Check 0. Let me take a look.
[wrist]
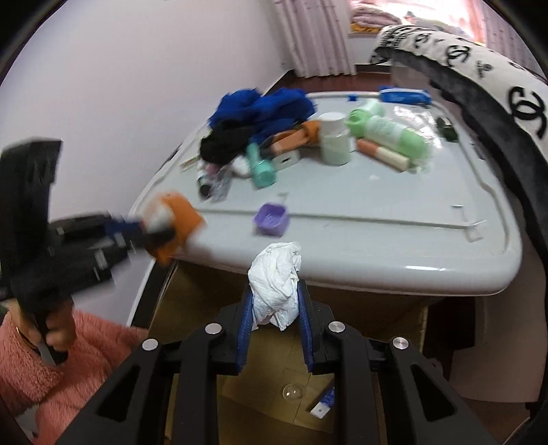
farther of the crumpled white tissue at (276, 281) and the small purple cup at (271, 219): small purple cup
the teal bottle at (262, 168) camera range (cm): 27.0
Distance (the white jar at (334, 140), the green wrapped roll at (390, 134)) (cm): 8.2
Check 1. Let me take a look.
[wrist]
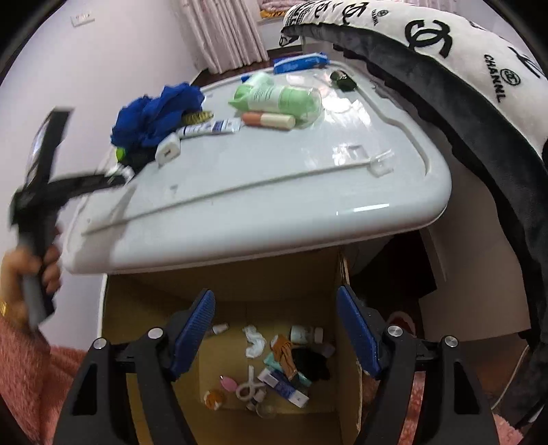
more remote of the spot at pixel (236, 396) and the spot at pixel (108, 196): spot at pixel (236, 396)
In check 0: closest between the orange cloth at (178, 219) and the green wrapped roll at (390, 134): orange cloth
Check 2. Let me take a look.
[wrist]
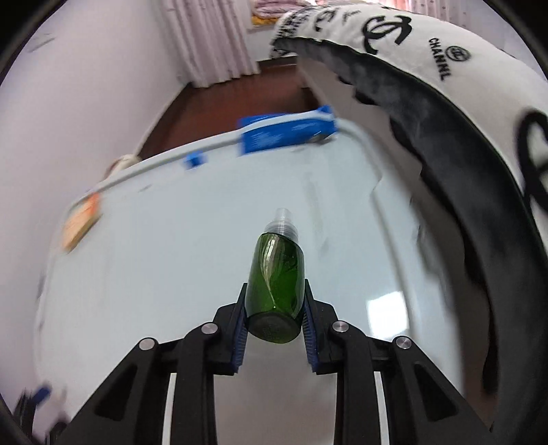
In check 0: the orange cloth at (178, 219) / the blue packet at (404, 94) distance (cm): 49.7
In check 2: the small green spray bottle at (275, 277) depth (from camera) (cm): 9.5
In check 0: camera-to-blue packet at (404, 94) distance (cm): 31.7
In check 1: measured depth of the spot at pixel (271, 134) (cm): 25.4
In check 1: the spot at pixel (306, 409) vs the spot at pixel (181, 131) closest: spot at pixel (181, 131)
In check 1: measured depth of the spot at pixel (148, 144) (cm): 28.7
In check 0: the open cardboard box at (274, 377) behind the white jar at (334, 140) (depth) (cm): 18.6
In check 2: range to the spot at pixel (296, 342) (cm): 15.2
